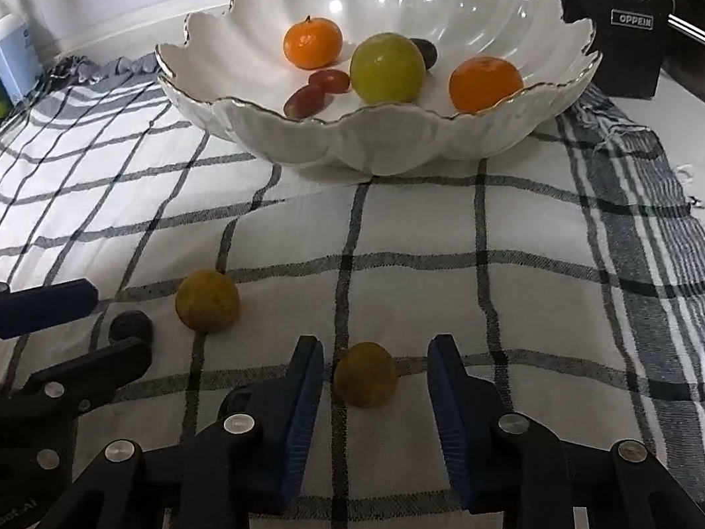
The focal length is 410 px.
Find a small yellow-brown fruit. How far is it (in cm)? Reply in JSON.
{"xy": [366, 375], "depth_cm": 12.9}
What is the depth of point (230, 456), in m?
0.06
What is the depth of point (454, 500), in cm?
11.1
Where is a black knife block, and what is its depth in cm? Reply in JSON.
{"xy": [628, 12], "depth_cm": 22.6}
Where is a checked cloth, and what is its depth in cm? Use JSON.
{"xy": [436, 244], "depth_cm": 18.4}
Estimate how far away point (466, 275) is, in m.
0.17
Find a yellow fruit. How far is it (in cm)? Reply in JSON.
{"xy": [207, 301], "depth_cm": 14.9}
